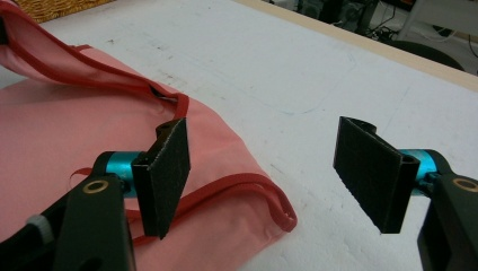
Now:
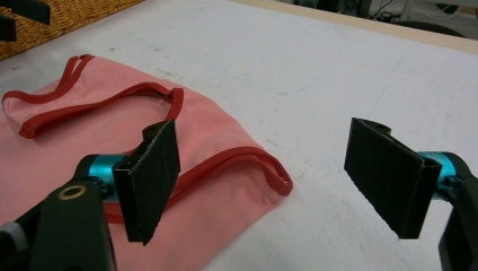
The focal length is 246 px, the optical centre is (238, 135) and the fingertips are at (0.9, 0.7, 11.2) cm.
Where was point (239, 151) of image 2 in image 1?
[243, 179]
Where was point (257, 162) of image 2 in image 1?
[262, 192]
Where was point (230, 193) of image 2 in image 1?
[231, 222]
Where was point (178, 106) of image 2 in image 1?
[184, 111]
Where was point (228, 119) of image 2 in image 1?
[232, 135]
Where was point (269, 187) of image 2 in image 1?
[272, 221]
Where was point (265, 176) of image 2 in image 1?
[269, 209]
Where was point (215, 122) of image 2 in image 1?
[219, 138]
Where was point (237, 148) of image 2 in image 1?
[241, 174]
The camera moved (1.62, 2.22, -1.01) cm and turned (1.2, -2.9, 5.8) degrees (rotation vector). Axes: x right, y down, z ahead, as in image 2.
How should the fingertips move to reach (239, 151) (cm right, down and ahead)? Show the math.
In image 1: (243, 179)
Lens distortion: small
With the camera's turn undone = (243, 179) rotated by (-1.2, 2.9, -5.8) degrees = (260, 183)
Shift in y = 183 − 151 = 32 px
Pixels from centre = 183 − 135 = 48 px
Depth = (focal length × move down − pixels from centre × move ahead) ÷ shift = (246 × 2.22 − 48 × (-1.01)) ÷ 32 = (546.12 − (-48.48)) ÷ 32 = 594.6 ÷ 32 = 18.6 cm
Right of the camera = (x − centre x) × depth ÷ focal length = (239 − 238) × 18.6 ÷ 246 = 0.1 cm
Down from the camera = (y − centre y) × depth ÷ focal length = (151 − 135) × 18.6 ÷ 246 = 1.2 cm
From the fingertips = (right, down, depth) − fingertips = (0.1, 1.2, 18.6) − (0.9, 0.7, 11.2) = (-0.8, 0.5, 7.4) cm
Between the fingers? no
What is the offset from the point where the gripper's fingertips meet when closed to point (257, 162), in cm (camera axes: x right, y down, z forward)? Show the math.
In image 1: (262, 192)
Lens distortion: small
With the camera's turn undone = (262, 192) rotated by (-1.2, 2.9, -5.8) degrees = (281, 194)
Shift in y = 194 − 162 = 32 px
Pixels from centre = 194 − 135 = 59 px
Depth = (focal length × move down − pixels from centre × move ahead) ÷ shift = (246 × 2.22 − 59 × (-1.01)) ÷ 32 = (546.12 − (-59.59)) ÷ 32 = 605.71 ÷ 32 = 18.9 cm
Right of the camera = (x − centre x) × depth ÷ focal length = (257 − 238) × 18.9 ÷ 246 = 1.5 cm
Down from the camera = (y − centre y) × depth ÷ focal length = (162 − 135) × 18.9 ÷ 246 = 2.1 cm
From the fingertips = (right, down, depth) − fingertips = (1.5, 2.1, 18.9) − (0.9, 0.7, 11.2) = (0.6, 1.4, 7.7) cm
Between the fingers? no
